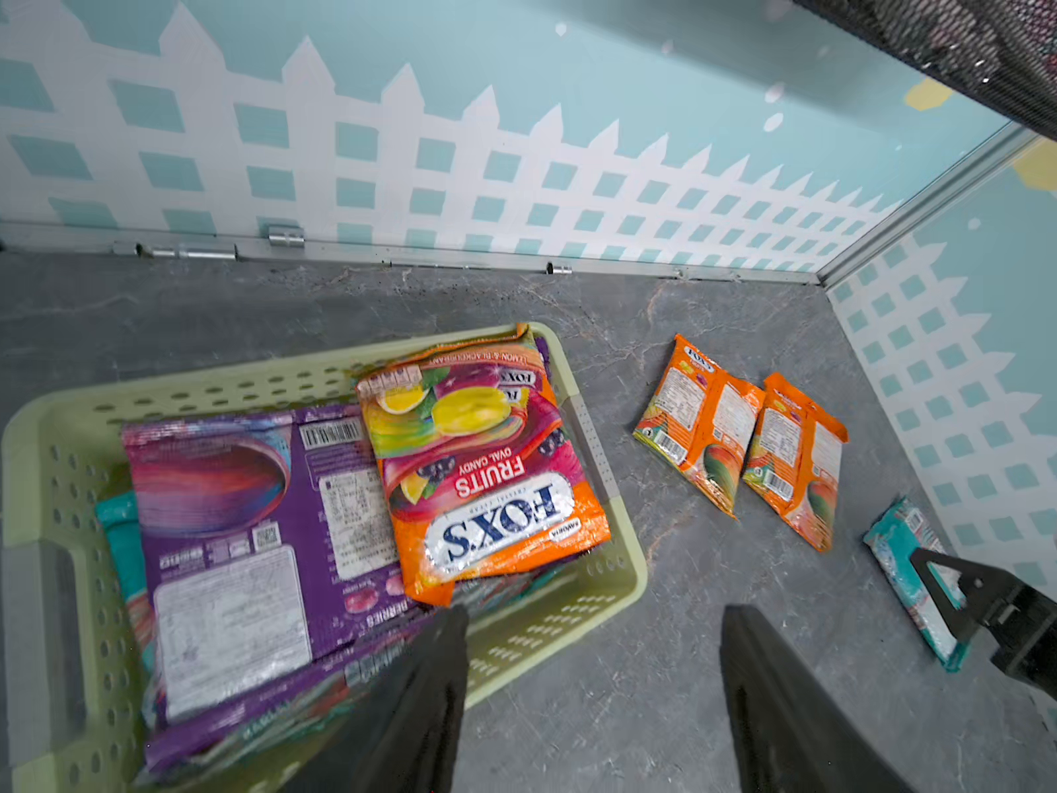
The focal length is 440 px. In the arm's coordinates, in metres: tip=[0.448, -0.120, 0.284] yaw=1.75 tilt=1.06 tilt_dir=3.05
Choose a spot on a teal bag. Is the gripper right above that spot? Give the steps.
Teal bag: at (117, 508)
Going straight down, the gripper lands at: (419, 655)
Gap right in the image ≈ -0.175 m
Gap up in the image ≈ 0.063 m
Image right, in the arm's axes = (cos(yaw), sin(yaw)) = (cos(1.75), sin(1.75)) = (-0.178, 0.984)
Image up, in the arm's axes = (-sin(yaw), cos(yaw)) = (-0.984, -0.178)
Move = gap right × image right + gap up × image up = -0.175 × (-0.178, 0.984) + 0.063 × (-0.984, -0.178) = (-0.031, -0.183) m
New position = tip + move = (0.448, -0.120) + (-0.031, -0.183) = (0.417, -0.303) m
Length of the move = √((-0.031)² + (-0.183)²) = 0.186 m
Lined up (within 0.02 m)? 0.186 ≥ 0.02, so no
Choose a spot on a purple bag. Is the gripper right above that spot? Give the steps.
Purple bag: at (249, 508)
Going straight down, the gripper lands at: (419, 655)
Gap right in the image ≈ -0.112 m
Gap up in the image ≈ 0.065 m
Image right, in the arm's axes = (cos(yaw), sin(yaw)) = (cos(1.75), sin(1.75)) = (-0.178, 0.984)
Image up, in the arm's axes = (-sin(yaw), cos(yaw)) = (-0.984, -0.178)
Move = gap right × image right + gap up × image up = -0.112 × (-0.178, 0.984) + 0.065 × (-0.984, -0.178) = (-0.044, -0.122) m
New position = tip + move = (0.448, -0.120) + (-0.044, -0.122) = (0.404, -0.242) m
Length of the move = √((-0.044)² + (-0.122)²) = 0.130 m
Lined up (within 0.02 m)? 0.130 ≥ 0.02, so no
